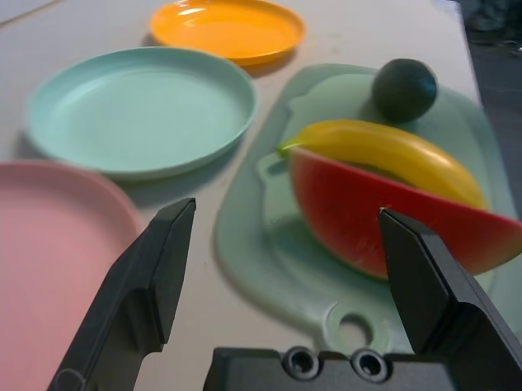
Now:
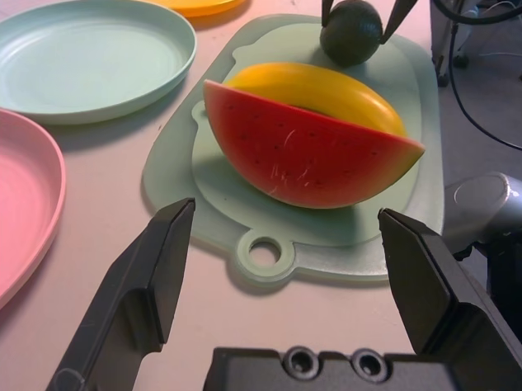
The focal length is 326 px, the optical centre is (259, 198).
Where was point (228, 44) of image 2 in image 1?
[281, 94]
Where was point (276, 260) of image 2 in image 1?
[368, 341]
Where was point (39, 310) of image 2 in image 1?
out of view
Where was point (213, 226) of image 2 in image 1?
[297, 299]
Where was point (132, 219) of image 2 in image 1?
[210, 287]
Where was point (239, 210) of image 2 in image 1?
[322, 281]
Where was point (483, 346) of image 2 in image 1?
on the gripper
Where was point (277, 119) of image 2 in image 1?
[375, 193]
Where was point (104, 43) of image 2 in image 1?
[160, 91]
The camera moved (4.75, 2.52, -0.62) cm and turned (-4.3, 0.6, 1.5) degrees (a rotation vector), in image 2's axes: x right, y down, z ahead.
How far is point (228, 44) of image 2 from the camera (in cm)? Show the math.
In image 1: (281, 94)
Lens distortion: small
Without the rotation = (281, 94) rotated by (4.3, -0.6, -1.5) degrees = (275, 66)
Shift in x = 275 - 228 = 47 px
Pixels from centre = 275 - 259 = 16 px
Depth = (focal length * move right - pixels from centre * move ahead) / shift = (326 * 4.75 - 16 * (-0.62)) / 47 = (1548.5 - (-9.92)) / 47 = 1558.42 / 47 = 33.2 cm
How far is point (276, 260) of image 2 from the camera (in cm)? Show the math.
In image 1: (368, 341)
Lens distortion: small
Without the rotation = (368, 341) rotated by (4.3, -0.6, -1.5) degrees = (364, 310)
Shift in x = 364 - 276 = 88 px
Pixels from centre = 364 - 259 = 105 px
Depth = (focal length * move right - pixels from centre * move ahead) / shift = (326 * 4.75 - 105 * (-0.62)) / 88 = (1548.5 - (-65.1)) / 88 = 1613.6 / 88 = 18.3 cm
